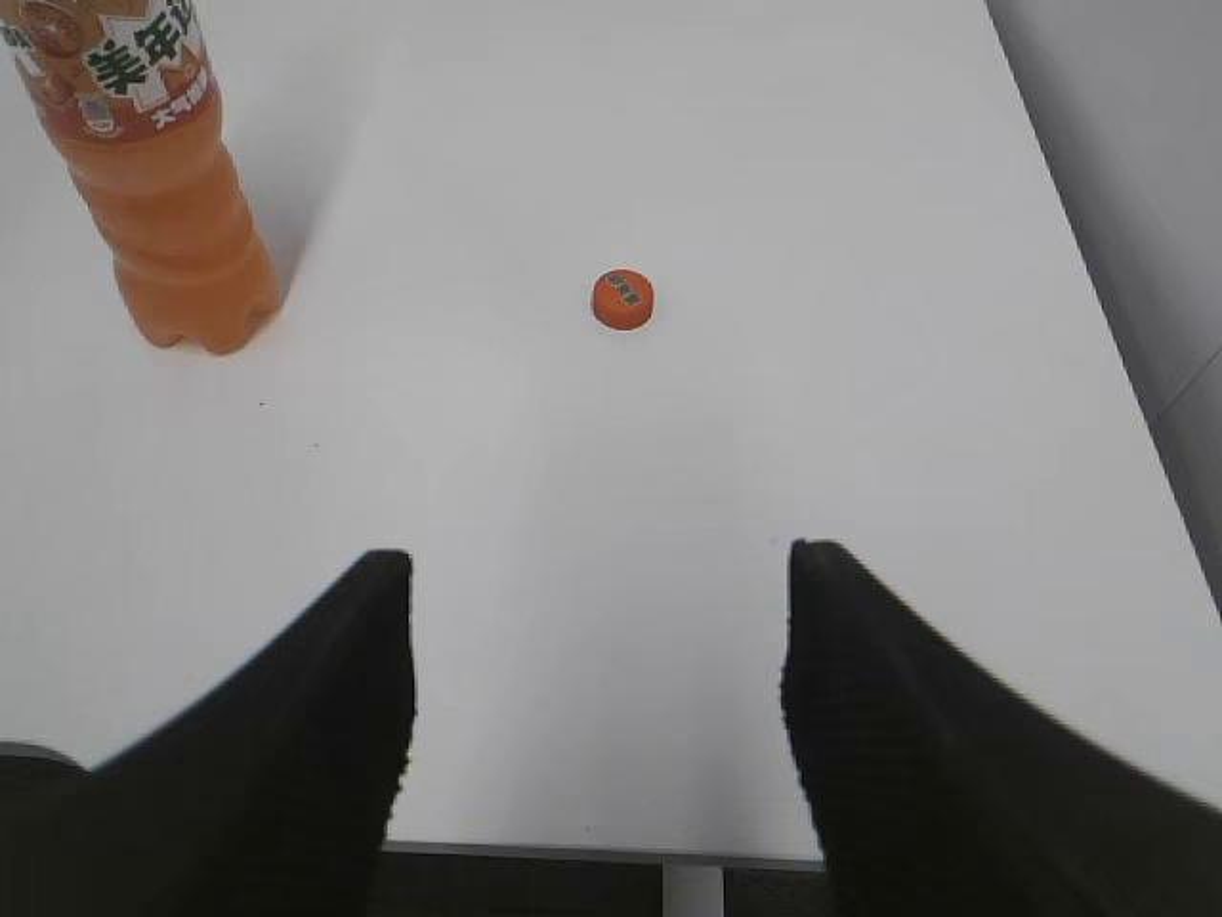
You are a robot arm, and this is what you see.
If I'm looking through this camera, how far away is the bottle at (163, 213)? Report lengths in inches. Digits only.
12.9
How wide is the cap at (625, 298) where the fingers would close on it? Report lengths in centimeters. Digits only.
2.8
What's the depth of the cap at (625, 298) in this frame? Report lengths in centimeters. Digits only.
42.3
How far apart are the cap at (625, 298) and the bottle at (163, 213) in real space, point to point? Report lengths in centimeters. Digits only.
18.8
